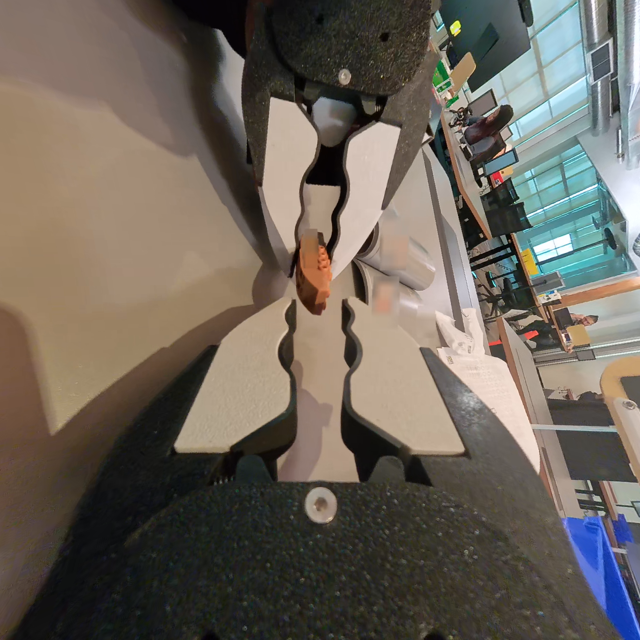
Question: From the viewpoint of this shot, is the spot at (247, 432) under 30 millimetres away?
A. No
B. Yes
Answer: A

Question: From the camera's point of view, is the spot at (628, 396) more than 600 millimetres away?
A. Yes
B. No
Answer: B

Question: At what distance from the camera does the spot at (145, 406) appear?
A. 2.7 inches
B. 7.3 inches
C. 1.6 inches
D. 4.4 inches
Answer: D

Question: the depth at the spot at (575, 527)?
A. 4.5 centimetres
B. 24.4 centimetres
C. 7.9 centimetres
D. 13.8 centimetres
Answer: B

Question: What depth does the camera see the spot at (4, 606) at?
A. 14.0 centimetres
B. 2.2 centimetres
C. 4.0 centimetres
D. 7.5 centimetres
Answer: D

